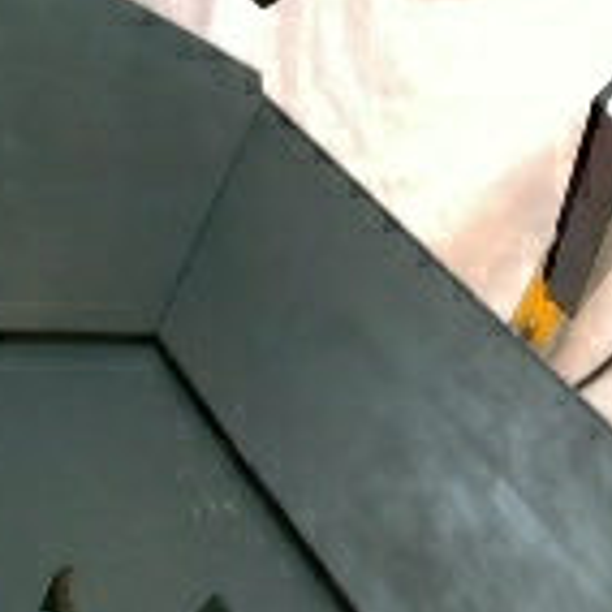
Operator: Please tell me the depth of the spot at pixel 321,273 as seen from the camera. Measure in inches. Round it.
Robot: Approx. 22 inches.
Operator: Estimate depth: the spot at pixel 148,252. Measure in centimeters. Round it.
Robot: Approx. 54 centimeters.
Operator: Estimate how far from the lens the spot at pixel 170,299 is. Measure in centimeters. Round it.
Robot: Approx. 55 centimeters.
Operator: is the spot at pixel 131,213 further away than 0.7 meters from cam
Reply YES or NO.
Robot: NO.
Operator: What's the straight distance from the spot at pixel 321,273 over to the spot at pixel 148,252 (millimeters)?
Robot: Approx. 136 millimeters.
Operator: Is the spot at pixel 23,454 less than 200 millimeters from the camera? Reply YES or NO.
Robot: NO.
